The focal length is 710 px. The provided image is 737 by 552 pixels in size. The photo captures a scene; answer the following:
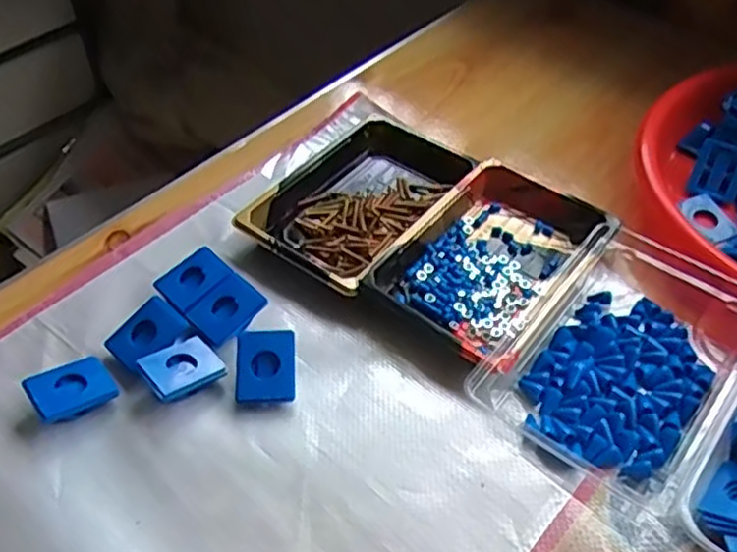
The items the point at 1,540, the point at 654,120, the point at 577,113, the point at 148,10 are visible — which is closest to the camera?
the point at 1,540

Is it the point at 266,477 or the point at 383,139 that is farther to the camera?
the point at 383,139

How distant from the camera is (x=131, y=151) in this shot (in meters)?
1.221

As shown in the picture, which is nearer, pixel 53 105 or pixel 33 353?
pixel 33 353

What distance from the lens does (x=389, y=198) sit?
1.746 ft

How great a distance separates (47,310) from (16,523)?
0.152m

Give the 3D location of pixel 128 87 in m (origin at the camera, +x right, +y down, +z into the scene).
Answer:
(-0.412, -0.323, 1.214)

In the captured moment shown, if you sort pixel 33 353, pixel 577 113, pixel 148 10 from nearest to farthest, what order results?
pixel 33 353 → pixel 577 113 → pixel 148 10

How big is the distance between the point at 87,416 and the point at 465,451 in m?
0.217

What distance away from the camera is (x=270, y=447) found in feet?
1.308

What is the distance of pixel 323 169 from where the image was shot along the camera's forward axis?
554 mm

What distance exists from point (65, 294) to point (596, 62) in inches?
20.69

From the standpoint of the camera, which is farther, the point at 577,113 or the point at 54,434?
the point at 577,113

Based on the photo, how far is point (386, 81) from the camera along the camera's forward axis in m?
0.652

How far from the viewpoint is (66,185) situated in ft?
3.934

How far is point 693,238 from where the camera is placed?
48.4cm

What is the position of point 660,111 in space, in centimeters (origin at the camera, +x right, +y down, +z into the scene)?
(23.1, -13.0, 55.9)

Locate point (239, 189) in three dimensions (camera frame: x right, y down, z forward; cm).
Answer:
(-10.2, -6.8, 55.7)

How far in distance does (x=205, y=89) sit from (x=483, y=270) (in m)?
0.900

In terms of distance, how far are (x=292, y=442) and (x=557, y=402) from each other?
0.508ft

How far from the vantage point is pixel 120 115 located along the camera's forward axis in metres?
1.209

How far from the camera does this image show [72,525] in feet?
1.188

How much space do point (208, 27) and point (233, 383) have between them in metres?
0.958
